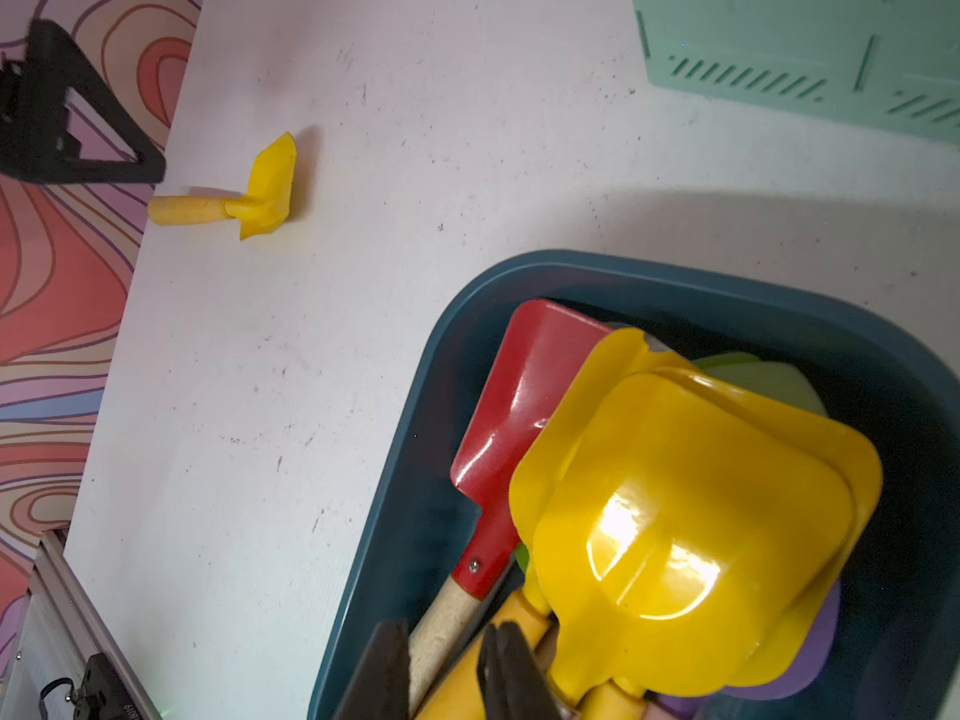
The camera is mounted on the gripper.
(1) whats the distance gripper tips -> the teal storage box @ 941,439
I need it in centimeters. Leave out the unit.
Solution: 12.3
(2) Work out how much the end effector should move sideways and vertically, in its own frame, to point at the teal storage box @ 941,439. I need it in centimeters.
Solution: right 11.5, up 3.2
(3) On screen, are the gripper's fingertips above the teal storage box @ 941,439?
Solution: no
